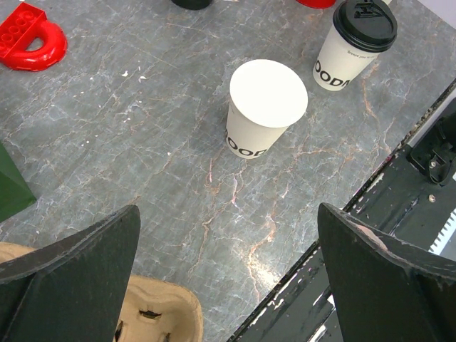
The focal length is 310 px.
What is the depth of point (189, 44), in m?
0.487
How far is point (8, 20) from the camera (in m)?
0.414
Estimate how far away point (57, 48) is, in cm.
42.7
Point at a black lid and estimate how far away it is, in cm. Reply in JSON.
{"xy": [363, 17], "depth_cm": 40.4}
